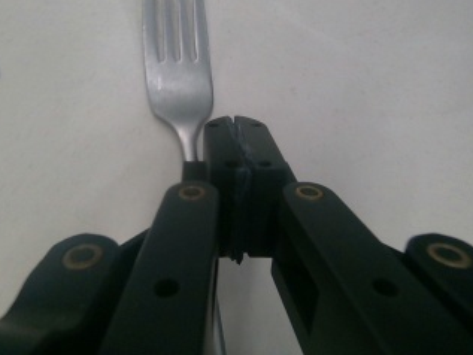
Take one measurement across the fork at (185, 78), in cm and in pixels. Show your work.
Physical size ≈ 2.3 cm
Opposite edges: (147, 81), (211, 77)
Size in pixels = √((211 − 147)² + (81 − 77)²) = 64 px
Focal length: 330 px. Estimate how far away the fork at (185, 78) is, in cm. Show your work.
Depth = focal length × physical size ÷ size in pixels = 330 × 2.3 ÷ 64 = 11.9 cm
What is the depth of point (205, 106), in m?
0.12
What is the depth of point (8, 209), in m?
0.10
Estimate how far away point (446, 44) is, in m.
0.14
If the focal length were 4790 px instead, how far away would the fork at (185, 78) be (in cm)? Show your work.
Depth = focal length × physical size ÷ size in pixels = 4790 × 2.3 ÷ 64 = 172.1 cm
